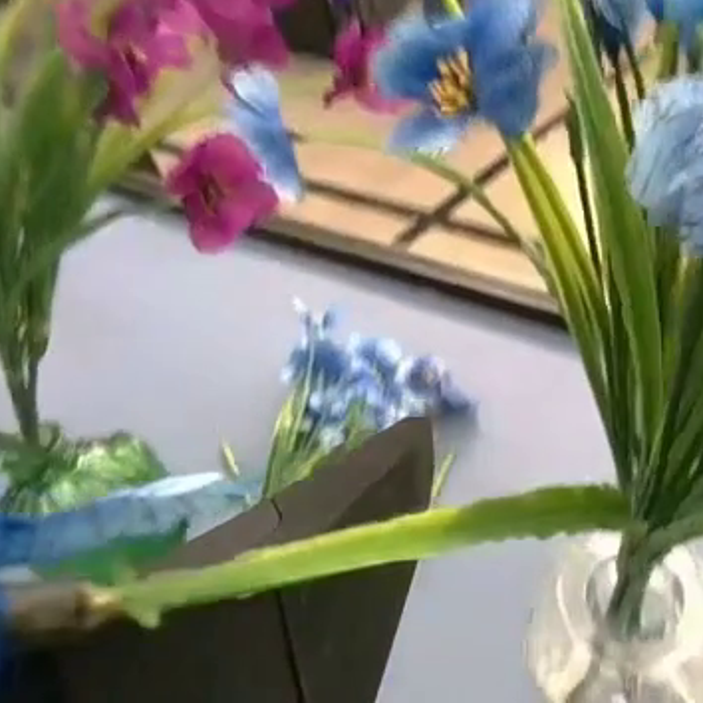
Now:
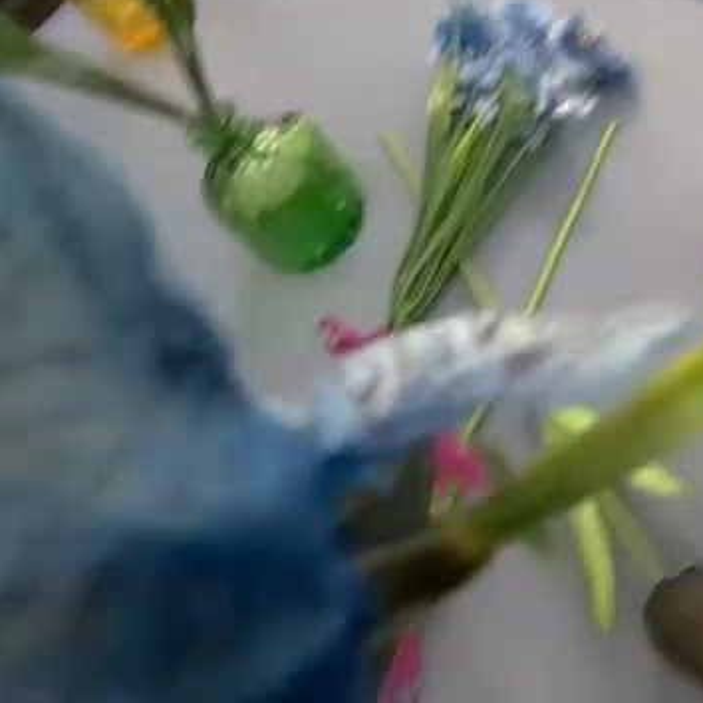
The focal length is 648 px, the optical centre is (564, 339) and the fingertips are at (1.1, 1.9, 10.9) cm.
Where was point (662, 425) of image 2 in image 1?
out of view
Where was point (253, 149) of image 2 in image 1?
[72, 472]
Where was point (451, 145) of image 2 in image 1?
[292, 469]
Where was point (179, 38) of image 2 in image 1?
[17, 371]
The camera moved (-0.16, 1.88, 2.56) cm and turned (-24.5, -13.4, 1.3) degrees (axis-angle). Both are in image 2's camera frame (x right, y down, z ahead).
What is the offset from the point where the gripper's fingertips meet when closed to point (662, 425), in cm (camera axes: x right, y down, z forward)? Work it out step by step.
Same point in image 1: out of view, so can't triangulate
Estimated depth ≈ 10.6 cm
Right of the camera = (x - centre x) * depth / focal length = (662 - 564) * 10.6 / 648 = 1.6 cm
Down from the camera = (y - centre y) * depth / focal length = (425 - 339) * 10.6 / 648 = 1.4 cm
Offset = (right, down, depth) - fingertips = (1.6, 1.4, 10.6) - (1.1, 1.9, 10.9) = (0.5, -0.5, -0.3) cm
If I closed now, would that point be between the fingertips? yes
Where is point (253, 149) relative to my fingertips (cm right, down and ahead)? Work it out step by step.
Same point in image 1: (72, 472)
Lens distortion: too large to triangulate
Estimated depth ≈ 29.6 cm
Right of the camera = (x - centre x) * depth / focal length = (253 - 564) * 29.6 / 648 = -14.2 cm
Down from the camera = (y - centre y) * depth / focal length = (149 - 339) * 29.6 / 648 = -8.7 cm
Offset = (right, down, depth) - fingertips = (-14.2, -8.7, 29.6) - (1.1, 1.9, 10.9) = (-15.3, -10.6, 18.7) cm
If I closed now, would that point be between the fingertips? no
